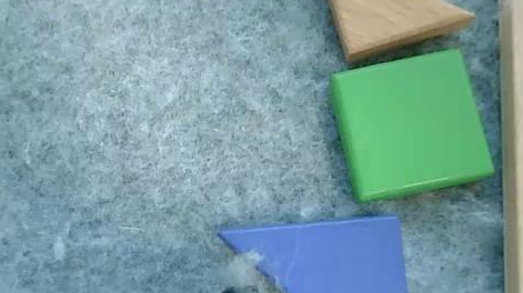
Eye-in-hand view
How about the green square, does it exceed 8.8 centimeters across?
no
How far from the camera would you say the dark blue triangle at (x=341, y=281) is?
12.7 centimeters or so.
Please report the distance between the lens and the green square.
Estimated at 13.0 centimeters.
